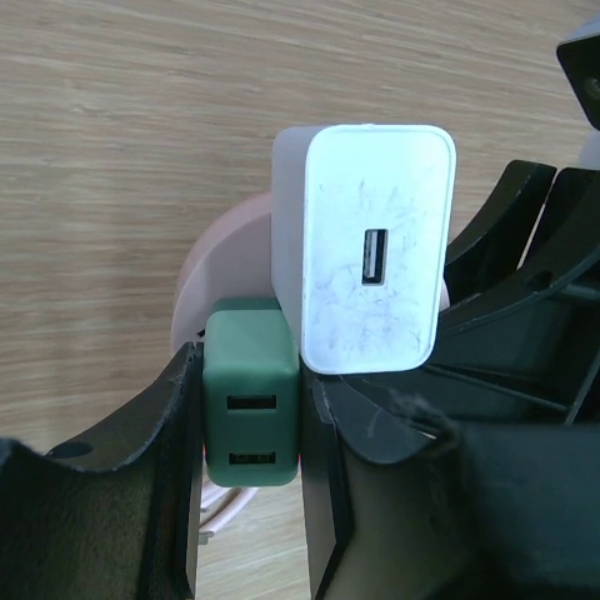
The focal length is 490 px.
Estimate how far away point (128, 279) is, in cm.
29.5
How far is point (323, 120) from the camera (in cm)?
37.3
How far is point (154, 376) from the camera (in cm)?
29.2
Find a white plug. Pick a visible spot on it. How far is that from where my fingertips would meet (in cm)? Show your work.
Where the fingertips would meet: pixel (252, 363), depth ~ 14.9 cm
White plug: pixel (360, 215), depth ~ 9.9 cm
Ahead = object depth - fingertip depth = 9.9 - 14.9 = -5.0 cm
Right of the fingertips ~ 2.3 cm
Down from the fingertips ~ -3.6 cm
Straight-line distance = sqrt(ahead**2 + right**2 + down**2) = sqrt((-5.0)**2 + 2.3**2 + (-3.6)**2) = 6.6 cm
